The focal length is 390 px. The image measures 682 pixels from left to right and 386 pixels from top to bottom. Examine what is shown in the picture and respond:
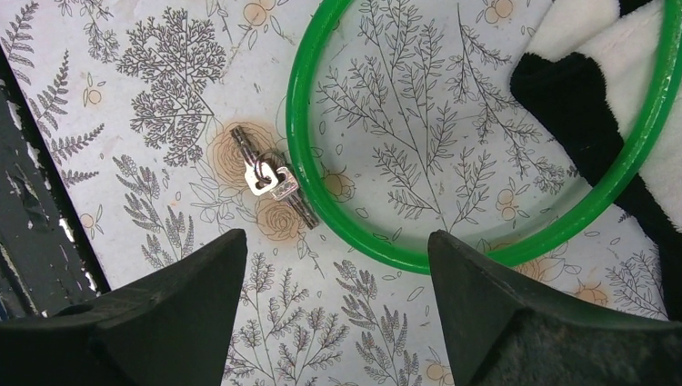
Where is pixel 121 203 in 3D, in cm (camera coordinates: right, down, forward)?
(-13.0, 0.6, 23.0)

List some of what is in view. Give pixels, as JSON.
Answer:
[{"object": "green cable lock", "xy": [350, 231]}]

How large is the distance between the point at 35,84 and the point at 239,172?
12.4cm

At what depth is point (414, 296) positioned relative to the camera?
0.793 feet

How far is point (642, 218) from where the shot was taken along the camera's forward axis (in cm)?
20.2

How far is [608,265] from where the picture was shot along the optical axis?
0.239 meters

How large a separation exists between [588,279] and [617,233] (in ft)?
0.106

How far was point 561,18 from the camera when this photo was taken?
20.3 cm

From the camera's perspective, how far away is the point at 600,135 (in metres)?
0.204

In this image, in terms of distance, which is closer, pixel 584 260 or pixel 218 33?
pixel 218 33

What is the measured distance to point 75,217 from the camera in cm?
23.3

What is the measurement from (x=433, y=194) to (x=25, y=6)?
24.9 cm

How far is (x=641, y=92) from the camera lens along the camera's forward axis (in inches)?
7.74

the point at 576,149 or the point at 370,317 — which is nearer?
the point at 576,149

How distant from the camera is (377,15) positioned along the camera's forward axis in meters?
0.212

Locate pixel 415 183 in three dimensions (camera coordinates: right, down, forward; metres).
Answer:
(0.043, -0.006, 0.229)

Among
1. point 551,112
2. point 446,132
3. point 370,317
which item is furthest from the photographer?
point 370,317

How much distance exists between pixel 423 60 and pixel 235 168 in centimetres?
12.2
